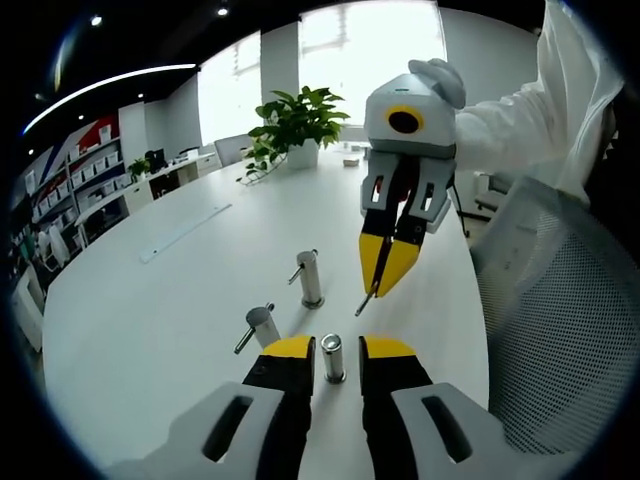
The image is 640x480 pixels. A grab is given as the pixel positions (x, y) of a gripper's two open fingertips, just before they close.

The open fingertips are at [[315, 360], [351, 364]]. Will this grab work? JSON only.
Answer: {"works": true}

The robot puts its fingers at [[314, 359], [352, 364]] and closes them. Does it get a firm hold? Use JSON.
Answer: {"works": true}

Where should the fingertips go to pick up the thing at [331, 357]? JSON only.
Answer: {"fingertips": [[299, 346], [369, 375]]}

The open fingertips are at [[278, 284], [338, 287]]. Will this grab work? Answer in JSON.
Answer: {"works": true}

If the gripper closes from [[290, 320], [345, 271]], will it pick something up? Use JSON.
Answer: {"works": false, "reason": "slips"}

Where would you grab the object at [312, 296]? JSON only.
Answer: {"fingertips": [[273, 305], [333, 265]]}

